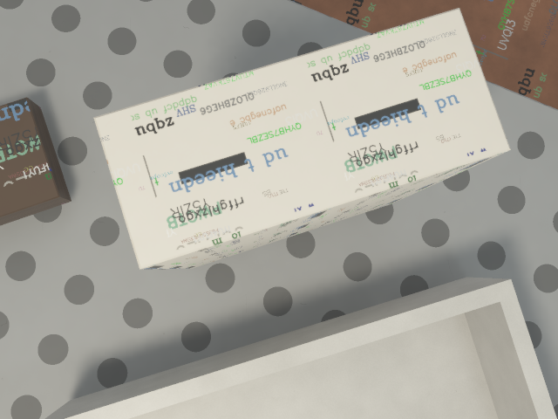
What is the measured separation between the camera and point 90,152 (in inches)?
17.00

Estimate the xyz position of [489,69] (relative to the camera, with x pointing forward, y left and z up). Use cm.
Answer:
(122.8, -44.1, 29.3)

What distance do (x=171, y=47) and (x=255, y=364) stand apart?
243 mm

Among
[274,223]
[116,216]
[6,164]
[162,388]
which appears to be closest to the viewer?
[274,223]

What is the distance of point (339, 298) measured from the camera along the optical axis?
43.0 centimetres

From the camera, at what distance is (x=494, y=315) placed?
0.38 meters

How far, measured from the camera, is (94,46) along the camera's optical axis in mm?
440

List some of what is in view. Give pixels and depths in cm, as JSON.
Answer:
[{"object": "box", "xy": [300, 142], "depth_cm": 23.0}]

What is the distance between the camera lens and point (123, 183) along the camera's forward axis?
225mm

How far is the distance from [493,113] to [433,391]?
25.5 centimetres

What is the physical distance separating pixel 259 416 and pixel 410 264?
0.508 feet

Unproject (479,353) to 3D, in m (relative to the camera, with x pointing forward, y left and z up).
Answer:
(0.424, -0.145, -0.104)

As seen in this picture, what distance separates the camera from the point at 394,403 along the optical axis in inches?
16.60

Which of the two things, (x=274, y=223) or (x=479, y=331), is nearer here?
(x=274, y=223)

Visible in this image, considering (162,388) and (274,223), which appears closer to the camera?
(274,223)

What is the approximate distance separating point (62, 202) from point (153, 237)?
223 millimetres

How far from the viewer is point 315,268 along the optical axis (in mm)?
431

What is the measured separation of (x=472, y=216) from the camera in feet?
1.45
